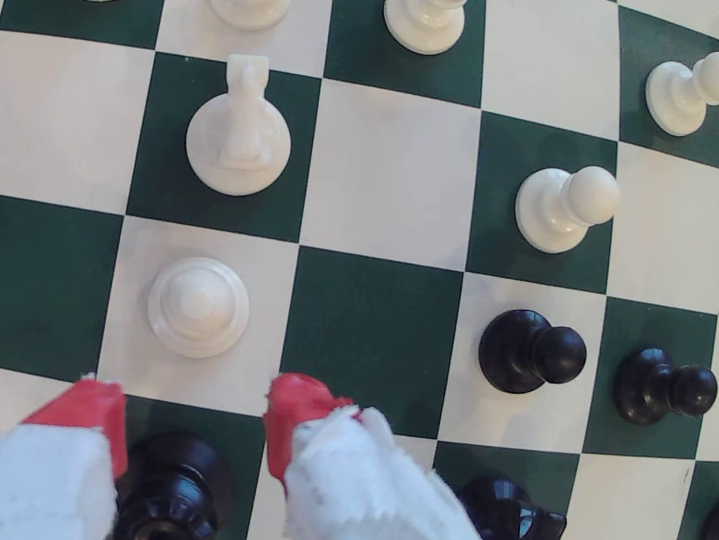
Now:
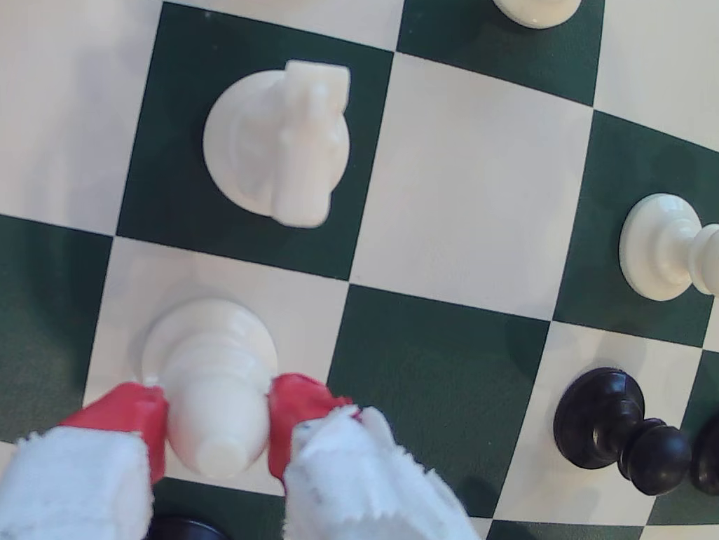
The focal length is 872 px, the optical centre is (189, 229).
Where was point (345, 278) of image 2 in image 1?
[296, 240]
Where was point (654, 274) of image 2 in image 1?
[545, 229]
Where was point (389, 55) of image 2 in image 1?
[318, 80]
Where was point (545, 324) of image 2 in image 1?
[459, 274]
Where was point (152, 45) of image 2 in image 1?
[148, 82]
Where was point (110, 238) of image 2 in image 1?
[121, 216]
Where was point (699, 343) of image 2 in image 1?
[602, 290]
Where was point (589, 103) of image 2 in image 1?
[477, 106]
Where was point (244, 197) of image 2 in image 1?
[215, 179]
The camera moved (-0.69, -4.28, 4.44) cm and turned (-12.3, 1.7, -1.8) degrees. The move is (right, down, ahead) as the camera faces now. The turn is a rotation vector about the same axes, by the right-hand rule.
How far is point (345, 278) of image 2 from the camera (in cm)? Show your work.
Same point in image 1: (296, 240)
Lens distortion: small
Corrected for the turn = (296, 240) rotated by (12.3, -1.7, 1.8) degrees = (274, 54)
Shift in y = 54 - 278 = -224 px
Pixels from centre = 54 - 229 = -175 px
Depth = (focal length × move down - pixels from centre × move ahead) / shift = (872 × (-4.28) - (-175) × 4.44) / (-224) = (-3732.16 - (-777)) / (-224) = -2955.16 / (-224) = 13.2 cm
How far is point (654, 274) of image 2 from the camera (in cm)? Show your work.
Same point in image 1: (545, 229)
Lens distortion: too large to triangulate
Depth ≈ 12.6 cm
